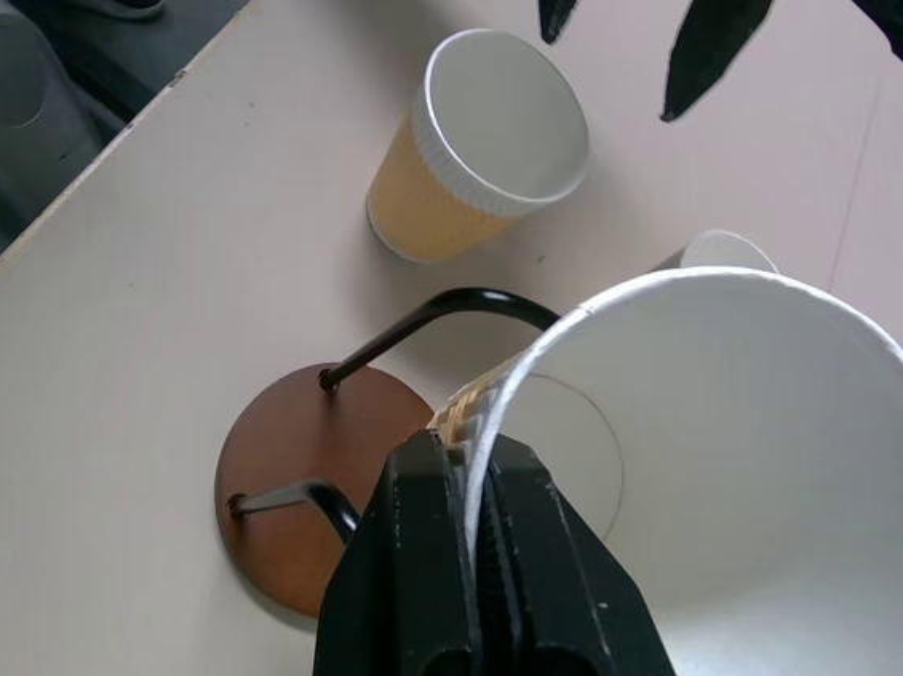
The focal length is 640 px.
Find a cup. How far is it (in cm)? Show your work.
Position in the image: (489, 144)
Edge pixels: (440, 259), (537, 51)
Apparent size = √((537 - 440)² + (259 - 51)²) = 230 px
True size ≈ 9.7 cm
Distance = focal length × true size / apparent size = 640 × 9.7 / 230 = 27.0 cm
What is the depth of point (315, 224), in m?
0.30
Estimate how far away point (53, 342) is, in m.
0.24
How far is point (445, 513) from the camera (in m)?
0.07
